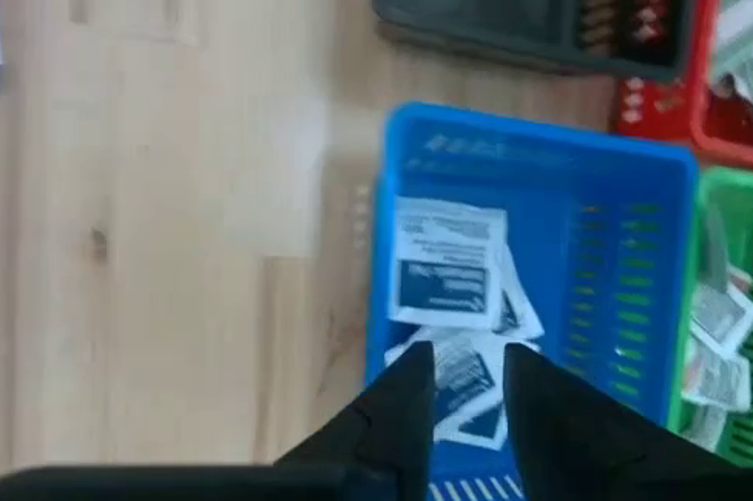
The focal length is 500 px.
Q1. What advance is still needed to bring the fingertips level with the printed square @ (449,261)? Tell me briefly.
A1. 3.6 inches ahead.

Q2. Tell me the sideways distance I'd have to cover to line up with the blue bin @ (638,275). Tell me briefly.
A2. About 2.8 inches right, I think.

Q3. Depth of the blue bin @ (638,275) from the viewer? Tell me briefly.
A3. About 7.5 inches.

